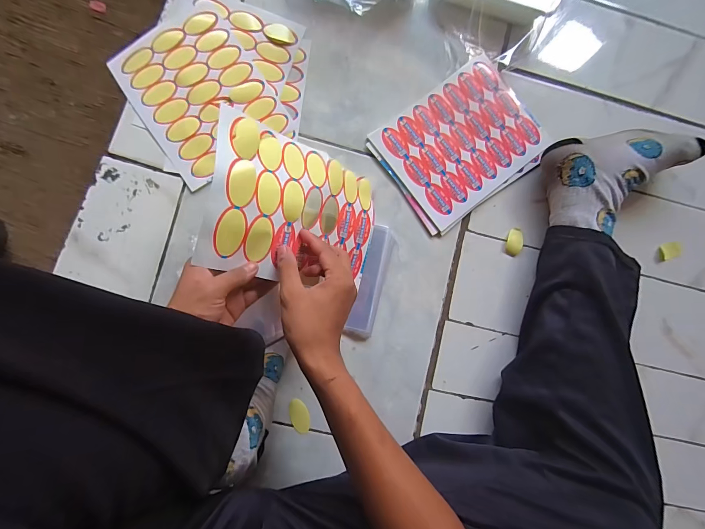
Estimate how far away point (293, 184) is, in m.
0.378
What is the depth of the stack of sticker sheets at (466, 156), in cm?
49.7
